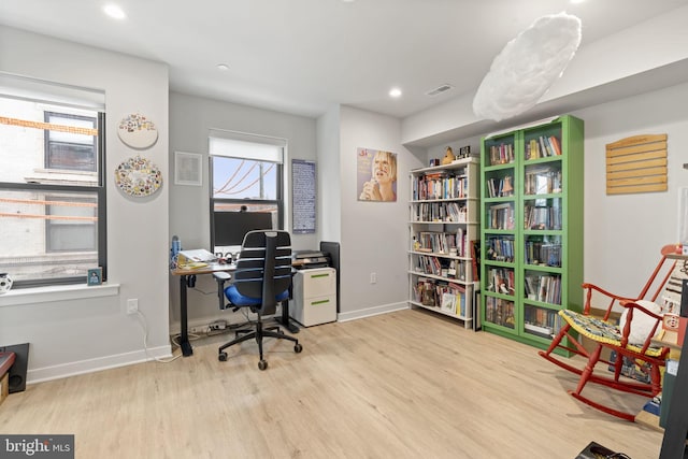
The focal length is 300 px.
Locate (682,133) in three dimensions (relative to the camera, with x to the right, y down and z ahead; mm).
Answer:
(2512, -711, 2227)

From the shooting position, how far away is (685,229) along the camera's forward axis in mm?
2160

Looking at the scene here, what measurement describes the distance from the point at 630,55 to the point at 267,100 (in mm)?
3156

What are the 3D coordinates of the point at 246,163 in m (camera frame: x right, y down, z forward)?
(-1.17, -0.79, 3.60)

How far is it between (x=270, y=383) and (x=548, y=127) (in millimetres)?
3260

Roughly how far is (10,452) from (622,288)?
4198mm

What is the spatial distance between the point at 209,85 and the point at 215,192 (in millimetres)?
1105

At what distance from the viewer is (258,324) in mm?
2676

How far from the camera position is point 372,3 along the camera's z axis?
190 centimetres

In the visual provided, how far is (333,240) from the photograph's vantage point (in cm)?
369

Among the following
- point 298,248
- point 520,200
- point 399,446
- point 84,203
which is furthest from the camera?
point 298,248

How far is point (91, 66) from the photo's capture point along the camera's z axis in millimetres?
2344

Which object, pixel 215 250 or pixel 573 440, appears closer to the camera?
pixel 573 440

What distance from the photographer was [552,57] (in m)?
1.10

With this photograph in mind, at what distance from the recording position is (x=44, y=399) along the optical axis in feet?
6.48

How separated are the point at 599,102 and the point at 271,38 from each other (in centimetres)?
280

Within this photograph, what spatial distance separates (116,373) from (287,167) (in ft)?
8.59

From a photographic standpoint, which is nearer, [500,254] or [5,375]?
[5,375]

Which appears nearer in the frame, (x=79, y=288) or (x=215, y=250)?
(x=79, y=288)

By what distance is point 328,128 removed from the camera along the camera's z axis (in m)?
3.76

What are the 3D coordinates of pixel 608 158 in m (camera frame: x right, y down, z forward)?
(2.28, -0.61, 2.57)

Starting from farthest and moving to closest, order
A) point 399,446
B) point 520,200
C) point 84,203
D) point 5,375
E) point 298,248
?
point 298,248 > point 520,200 > point 84,203 > point 5,375 > point 399,446

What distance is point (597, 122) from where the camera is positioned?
104 inches
